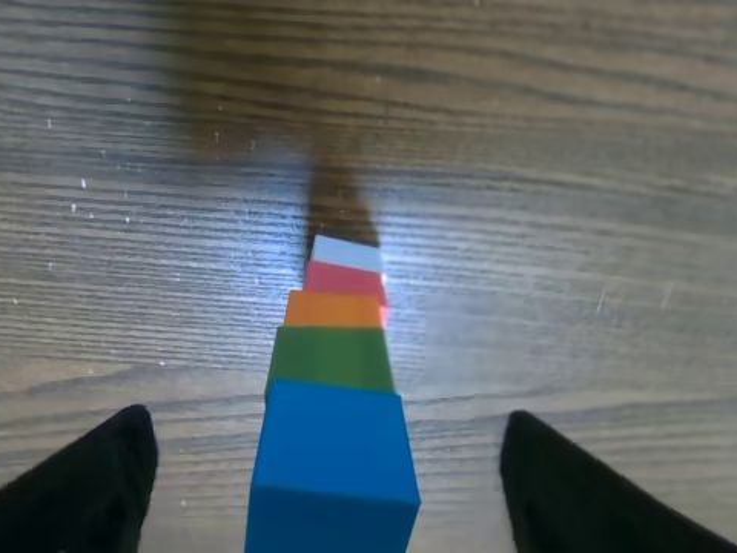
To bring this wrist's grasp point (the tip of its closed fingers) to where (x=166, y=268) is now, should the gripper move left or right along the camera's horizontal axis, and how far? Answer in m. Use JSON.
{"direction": "left", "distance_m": 0.072}

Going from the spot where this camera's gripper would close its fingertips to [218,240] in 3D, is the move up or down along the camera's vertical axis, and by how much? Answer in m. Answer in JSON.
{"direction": "up", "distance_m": 0.046}

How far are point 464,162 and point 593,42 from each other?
0.056m

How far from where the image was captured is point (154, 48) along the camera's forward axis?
0.165 meters

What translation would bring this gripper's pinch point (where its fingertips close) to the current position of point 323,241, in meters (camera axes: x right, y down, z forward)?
(-0.009, -0.045, 0.090)

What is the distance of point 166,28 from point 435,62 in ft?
0.300

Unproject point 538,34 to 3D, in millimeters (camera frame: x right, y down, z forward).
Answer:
(56, -80, 172)

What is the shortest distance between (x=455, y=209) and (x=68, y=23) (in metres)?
0.149

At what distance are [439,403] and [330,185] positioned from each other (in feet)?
0.361

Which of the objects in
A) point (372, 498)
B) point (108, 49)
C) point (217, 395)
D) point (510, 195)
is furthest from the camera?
point (217, 395)

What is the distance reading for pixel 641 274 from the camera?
209 millimetres

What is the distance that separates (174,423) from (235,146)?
5.11 inches

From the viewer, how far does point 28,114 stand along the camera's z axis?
16.8cm

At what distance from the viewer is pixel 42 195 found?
179 mm

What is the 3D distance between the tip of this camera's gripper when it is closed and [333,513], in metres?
0.026

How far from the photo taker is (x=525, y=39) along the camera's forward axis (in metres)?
0.173

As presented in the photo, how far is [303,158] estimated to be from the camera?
18.3cm

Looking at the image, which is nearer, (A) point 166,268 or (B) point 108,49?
(B) point 108,49

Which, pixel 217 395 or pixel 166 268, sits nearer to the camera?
pixel 166 268

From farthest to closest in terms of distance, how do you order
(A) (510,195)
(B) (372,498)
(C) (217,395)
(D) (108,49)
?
1. (C) (217,395)
2. (A) (510,195)
3. (D) (108,49)
4. (B) (372,498)

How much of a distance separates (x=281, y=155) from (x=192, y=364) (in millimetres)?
98

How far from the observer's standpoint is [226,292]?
0.200m

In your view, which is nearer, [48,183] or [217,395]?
[48,183]

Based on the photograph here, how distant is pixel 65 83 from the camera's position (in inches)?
6.52

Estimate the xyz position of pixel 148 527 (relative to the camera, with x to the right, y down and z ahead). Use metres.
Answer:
(-0.114, 0.130, 0.248)

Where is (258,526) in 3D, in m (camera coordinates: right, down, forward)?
(-0.014, 0.032, 0.062)

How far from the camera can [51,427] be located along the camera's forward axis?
0.722 feet
